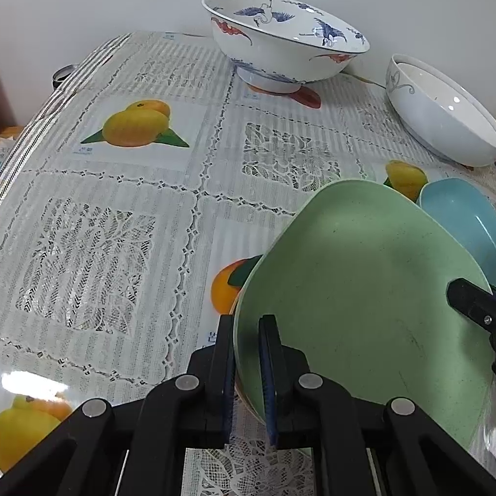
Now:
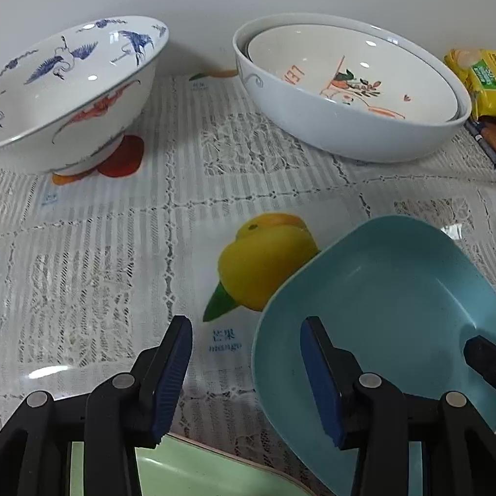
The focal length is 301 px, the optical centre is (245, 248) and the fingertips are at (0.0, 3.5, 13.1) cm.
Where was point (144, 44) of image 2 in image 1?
[334, 35]
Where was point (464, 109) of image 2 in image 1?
out of view
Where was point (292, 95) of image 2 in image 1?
[430, 104]
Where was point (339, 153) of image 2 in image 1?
[437, 148]
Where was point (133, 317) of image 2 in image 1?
[343, 173]
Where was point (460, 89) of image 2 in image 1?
out of view
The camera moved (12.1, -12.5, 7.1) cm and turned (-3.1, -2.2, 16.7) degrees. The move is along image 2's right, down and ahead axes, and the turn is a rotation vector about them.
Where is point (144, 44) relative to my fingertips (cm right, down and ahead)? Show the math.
Same point in image 1: (334, 35)
Lens distortion: too large to triangulate
Estimated depth ~ 19.4 cm
Right of the camera ~ -8.3 cm
Down from the camera ~ -16.7 cm
Offset = (right, down, depth) - fingertips = (-8.3, -16.7, 19.4) - (0.0, 3.5, 13.1) = (-8.3, -20.2, 6.3) cm
Would the fingertips close on that exact spot? no
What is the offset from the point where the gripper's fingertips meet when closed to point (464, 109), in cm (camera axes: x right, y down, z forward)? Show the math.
Same point in image 1: out of view, so can't triangulate
Estimated depth ~ 16.5 cm
Right of the camera ~ 16.6 cm
Down from the camera ~ -10.5 cm
Offset = (right, down, depth) - fingertips = (16.6, -10.5, 16.5) - (0.0, 3.5, 13.1) = (16.6, -14.0, 3.4) cm
Would the fingertips close on that exact spot? no
